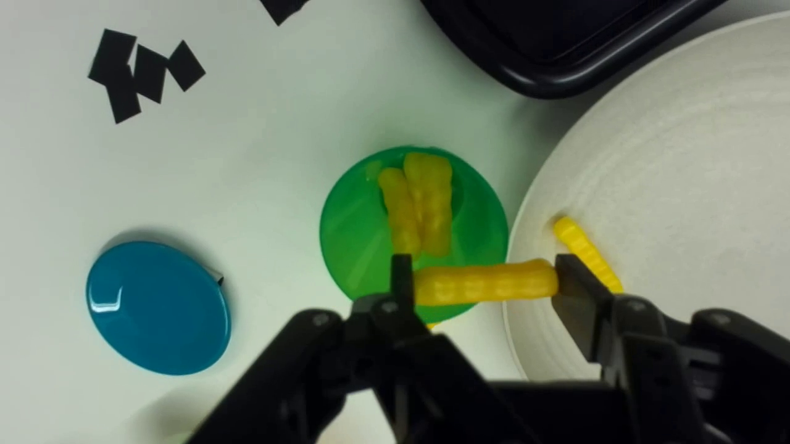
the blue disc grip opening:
10cm
